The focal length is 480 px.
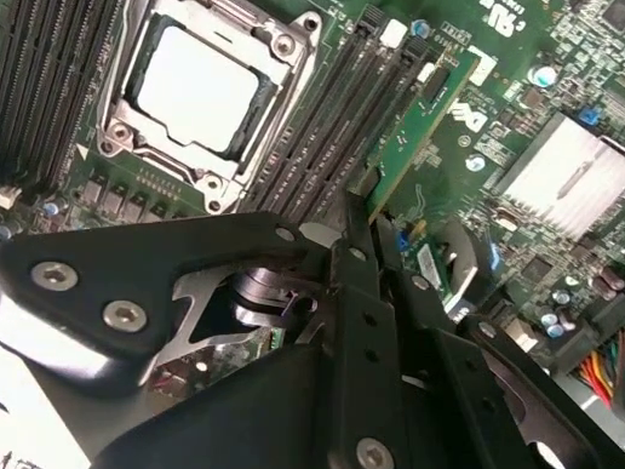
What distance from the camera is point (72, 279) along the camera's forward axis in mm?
76

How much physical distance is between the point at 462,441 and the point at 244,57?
17.0cm

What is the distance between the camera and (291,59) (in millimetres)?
199

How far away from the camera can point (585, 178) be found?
20.5cm

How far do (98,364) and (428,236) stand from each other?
0.535 feet

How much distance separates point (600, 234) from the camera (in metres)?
0.227

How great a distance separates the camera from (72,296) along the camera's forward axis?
7.3 cm

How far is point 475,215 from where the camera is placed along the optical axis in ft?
0.748

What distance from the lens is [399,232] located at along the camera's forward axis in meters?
0.234

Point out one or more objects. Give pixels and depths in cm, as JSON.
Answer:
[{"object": "stick", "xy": [418, 130], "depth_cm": 15.6}, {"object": "square CPU socket", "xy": [201, 84], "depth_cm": 20.4}]

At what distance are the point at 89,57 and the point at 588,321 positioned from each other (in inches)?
10.44

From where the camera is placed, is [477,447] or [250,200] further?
[250,200]

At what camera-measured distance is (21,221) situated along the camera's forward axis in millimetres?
249

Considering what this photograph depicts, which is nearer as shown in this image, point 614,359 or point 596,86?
point 596,86

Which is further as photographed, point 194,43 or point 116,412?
point 194,43

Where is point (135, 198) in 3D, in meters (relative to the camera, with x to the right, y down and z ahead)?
(-0.086, -0.018, 0.236)

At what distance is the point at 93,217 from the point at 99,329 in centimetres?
19.2

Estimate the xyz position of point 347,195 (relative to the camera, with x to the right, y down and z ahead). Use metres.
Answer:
(0.012, -0.013, 0.167)
